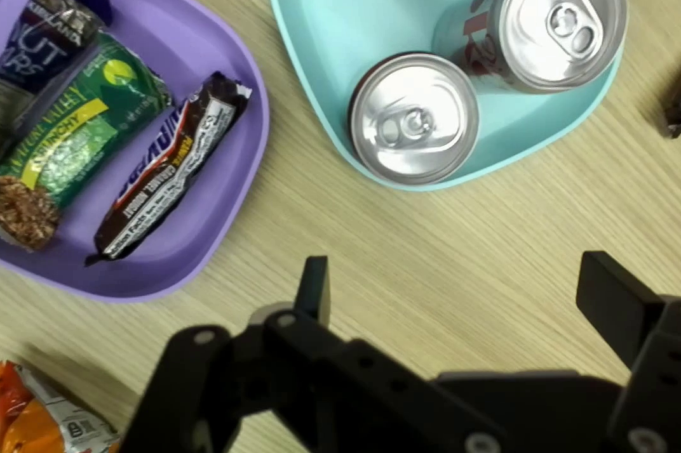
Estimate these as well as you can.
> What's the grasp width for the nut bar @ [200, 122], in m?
0.030 m
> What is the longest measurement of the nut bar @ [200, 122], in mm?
132 mm
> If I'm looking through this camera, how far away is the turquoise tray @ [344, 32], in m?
0.277 m
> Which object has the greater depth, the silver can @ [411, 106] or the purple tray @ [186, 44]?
the purple tray
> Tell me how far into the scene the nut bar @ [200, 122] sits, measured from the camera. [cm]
25.9 cm
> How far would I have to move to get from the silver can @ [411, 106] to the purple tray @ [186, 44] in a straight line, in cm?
15.7 cm
